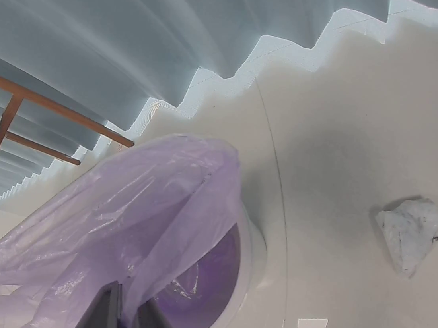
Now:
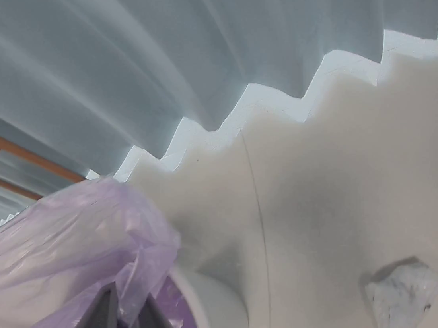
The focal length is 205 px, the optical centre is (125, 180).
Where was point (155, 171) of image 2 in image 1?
[173, 118]
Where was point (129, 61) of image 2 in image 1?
[148, 10]
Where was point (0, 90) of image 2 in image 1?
[22, 42]
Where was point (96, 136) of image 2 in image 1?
[115, 86]
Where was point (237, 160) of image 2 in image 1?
[252, 105]
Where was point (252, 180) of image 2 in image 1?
[266, 122]
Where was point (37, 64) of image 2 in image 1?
[62, 12]
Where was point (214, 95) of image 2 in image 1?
[230, 42]
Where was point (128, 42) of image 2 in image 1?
out of view
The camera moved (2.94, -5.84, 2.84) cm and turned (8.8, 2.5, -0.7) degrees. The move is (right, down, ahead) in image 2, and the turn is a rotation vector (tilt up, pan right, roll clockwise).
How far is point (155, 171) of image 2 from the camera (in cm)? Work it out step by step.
In image 1: (173, 118)
Lens distortion: small
Without the rotation = (173, 118) rotated by (-8.8, -2.5, 0.7) degrees = (163, 152)
Shift in y = 152 - 171 = -19 px
Pixels from centre = 152 - 180 = -28 px
Depth = (focal length × move down - pixels from centre × move ahead) / shift = (205 × (-5.84) - (-28) × 2.84) / (-19) = (-1197.2 - (-79.52)) / (-19) = -1117.68 / (-19) = 58.8 cm
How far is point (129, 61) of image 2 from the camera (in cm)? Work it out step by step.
In image 1: (148, 10)
Lens distortion: too large to triangulate
Estimated depth ≈ 39.1 cm
